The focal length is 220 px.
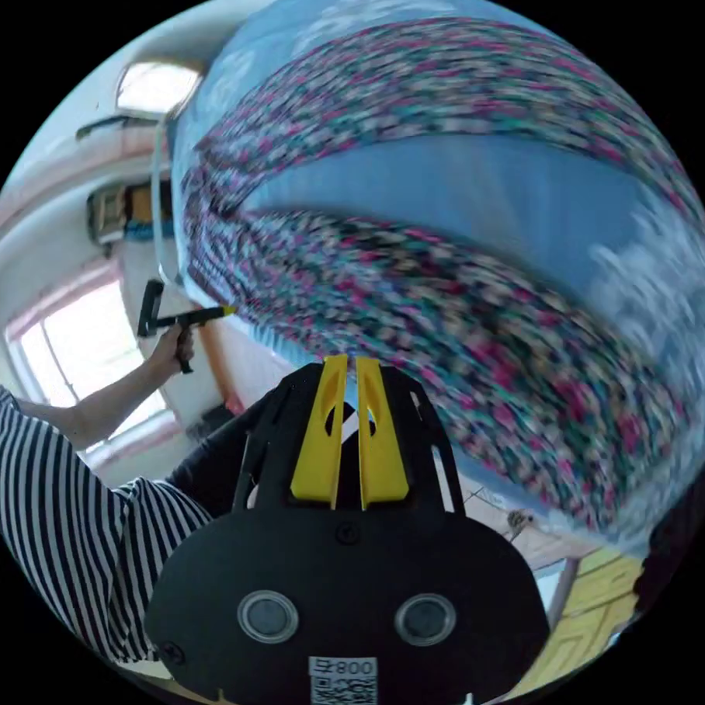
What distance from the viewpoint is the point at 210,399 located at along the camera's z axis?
307.0 centimetres

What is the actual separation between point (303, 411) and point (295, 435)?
0.012 m

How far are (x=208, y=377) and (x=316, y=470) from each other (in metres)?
3.652

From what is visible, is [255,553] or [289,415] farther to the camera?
[289,415]

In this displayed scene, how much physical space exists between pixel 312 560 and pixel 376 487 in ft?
0.097

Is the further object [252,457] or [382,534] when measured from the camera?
[252,457]

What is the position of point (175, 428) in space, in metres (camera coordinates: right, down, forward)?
(-2.853, 1.176, 2.667)

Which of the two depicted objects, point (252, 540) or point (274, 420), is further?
point (274, 420)

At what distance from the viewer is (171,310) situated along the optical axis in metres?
2.174

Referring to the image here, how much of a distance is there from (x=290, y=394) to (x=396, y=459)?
0.165 feet

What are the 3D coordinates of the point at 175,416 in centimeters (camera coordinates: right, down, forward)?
(-278.5, 96.6, 264.5)

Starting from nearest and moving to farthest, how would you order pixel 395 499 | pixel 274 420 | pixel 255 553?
pixel 255 553, pixel 395 499, pixel 274 420

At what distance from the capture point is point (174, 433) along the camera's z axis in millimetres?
2663

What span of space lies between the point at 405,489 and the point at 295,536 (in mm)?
36

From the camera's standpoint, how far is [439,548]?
3.7 cm

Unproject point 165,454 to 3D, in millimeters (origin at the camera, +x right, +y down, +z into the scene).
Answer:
(-3003, 1587, 2450)

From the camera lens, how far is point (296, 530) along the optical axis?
4.1 centimetres

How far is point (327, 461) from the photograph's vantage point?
0.065m

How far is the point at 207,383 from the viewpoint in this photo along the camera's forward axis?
9.669 feet

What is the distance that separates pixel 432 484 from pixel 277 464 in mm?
50

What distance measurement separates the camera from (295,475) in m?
0.060

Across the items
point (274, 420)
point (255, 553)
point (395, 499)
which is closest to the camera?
point (255, 553)

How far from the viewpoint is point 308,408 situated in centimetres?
8.3
